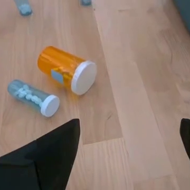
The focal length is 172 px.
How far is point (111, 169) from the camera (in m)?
0.18
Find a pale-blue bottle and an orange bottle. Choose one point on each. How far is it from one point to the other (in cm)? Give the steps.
Pale-blue bottle: at (34, 97), depth ≈ 20.3 cm
Orange bottle: at (67, 68), depth ≈ 20.3 cm
Offset across the image ≈ 5.3 cm
Depth offset = 20.3 - 20.3 = 0.0 cm
Straight-line distance = √(offset across the image² + depth offset²) = √(5.3² + 0.0²) = 5.3 cm
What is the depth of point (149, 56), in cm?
27.5
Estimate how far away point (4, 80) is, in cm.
23.5
